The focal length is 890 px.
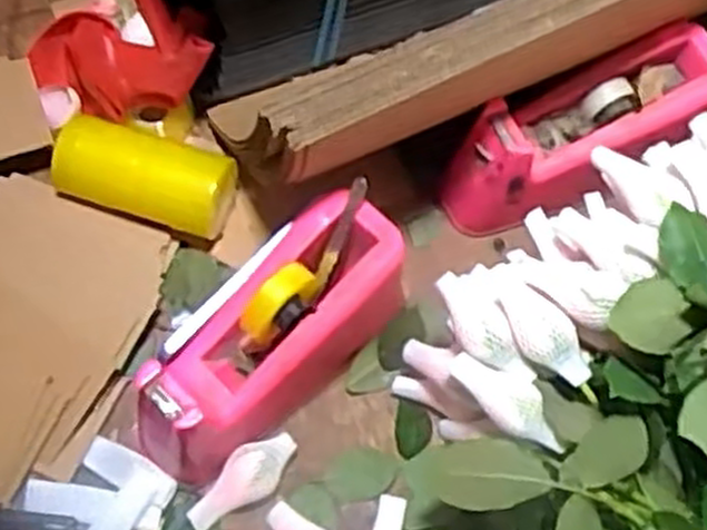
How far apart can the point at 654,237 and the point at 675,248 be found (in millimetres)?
14

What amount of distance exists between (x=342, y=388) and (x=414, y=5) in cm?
31.0

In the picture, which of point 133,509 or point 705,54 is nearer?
point 133,509

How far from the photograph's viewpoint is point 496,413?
0.55 m

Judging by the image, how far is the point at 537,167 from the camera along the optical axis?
643 mm

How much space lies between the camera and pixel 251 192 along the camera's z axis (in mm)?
677

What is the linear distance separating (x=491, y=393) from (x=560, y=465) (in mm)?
58

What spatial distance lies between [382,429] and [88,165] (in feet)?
0.93

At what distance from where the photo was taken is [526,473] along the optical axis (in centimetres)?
52.4

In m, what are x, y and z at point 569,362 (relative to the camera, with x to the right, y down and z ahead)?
(0.127, 0.057, 0.524)

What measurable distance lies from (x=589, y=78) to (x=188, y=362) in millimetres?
350

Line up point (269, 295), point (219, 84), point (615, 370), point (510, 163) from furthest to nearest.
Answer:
point (219, 84)
point (510, 163)
point (269, 295)
point (615, 370)

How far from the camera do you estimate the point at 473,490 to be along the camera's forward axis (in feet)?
1.74

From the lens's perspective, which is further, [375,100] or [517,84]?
[517,84]

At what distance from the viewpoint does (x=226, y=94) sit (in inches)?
27.61

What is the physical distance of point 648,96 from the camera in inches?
25.13

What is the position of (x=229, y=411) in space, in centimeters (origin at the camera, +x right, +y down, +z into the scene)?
(-7.7, 9.1, 55.4)

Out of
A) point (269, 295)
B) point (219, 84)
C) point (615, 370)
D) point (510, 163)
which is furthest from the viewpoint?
point (219, 84)

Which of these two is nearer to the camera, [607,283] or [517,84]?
[607,283]

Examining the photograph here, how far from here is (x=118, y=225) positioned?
0.66 metres

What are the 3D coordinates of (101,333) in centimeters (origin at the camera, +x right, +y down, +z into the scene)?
(-17.4, 4.7, 61.0)

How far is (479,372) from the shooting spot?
55.2 cm

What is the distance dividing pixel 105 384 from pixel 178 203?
0.450 feet
